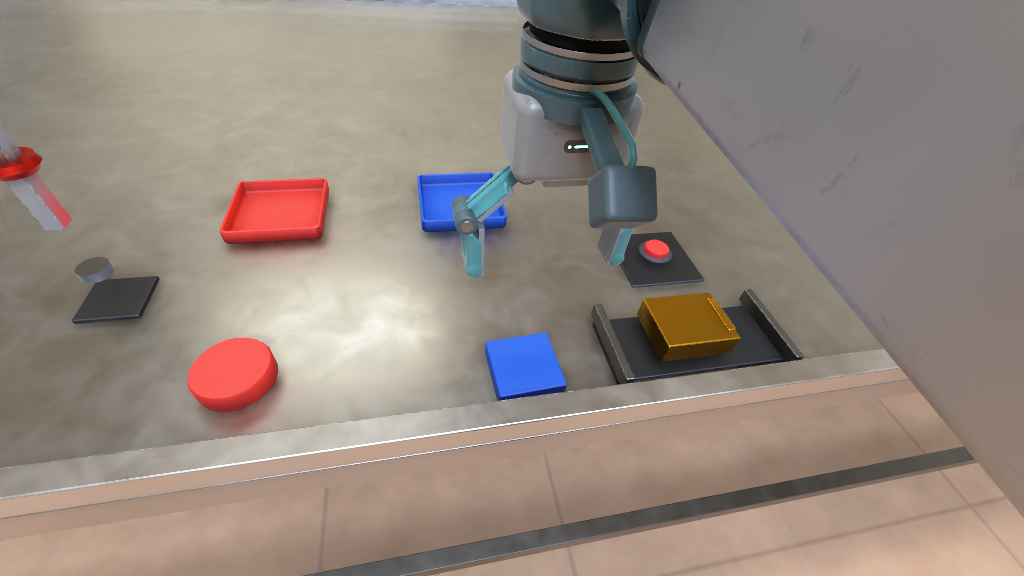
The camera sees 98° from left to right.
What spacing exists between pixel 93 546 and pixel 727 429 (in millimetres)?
1720

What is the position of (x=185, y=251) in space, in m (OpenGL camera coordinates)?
(-0.392, 0.044, -0.536)

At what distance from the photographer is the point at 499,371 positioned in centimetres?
42.7

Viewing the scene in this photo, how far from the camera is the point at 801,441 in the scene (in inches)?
55.22

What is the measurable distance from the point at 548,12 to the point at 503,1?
143.7cm

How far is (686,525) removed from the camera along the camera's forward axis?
1.20 meters

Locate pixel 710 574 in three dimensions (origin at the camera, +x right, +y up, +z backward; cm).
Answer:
(49.9, -72.0, -112.1)

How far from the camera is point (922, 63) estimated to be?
0.241ft

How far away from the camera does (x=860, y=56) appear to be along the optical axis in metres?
0.08

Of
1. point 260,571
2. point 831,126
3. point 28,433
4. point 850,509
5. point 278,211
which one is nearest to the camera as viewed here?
point 831,126

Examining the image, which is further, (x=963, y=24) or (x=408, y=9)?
(x=408, y=9)

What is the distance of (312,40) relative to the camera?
107.0 cm

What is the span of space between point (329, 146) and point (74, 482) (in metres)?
0.56

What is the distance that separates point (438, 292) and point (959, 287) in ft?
1.56

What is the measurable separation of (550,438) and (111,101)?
945mm

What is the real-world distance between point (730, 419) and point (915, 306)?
43.8 cm

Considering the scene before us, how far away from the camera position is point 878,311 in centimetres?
8.7

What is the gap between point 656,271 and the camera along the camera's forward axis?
57.2 centimetres

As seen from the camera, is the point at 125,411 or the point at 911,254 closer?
the point at 911,254

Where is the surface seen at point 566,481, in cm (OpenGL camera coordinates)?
(15.3, -54.5, -125.6)

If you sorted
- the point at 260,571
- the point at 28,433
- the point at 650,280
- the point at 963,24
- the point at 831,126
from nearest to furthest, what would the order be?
the point at 963,24, the point at 831,126, the point at 28,433, the point at 650,280, the point at 260,571

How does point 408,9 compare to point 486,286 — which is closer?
point 486,286

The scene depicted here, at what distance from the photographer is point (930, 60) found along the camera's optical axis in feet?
0.24
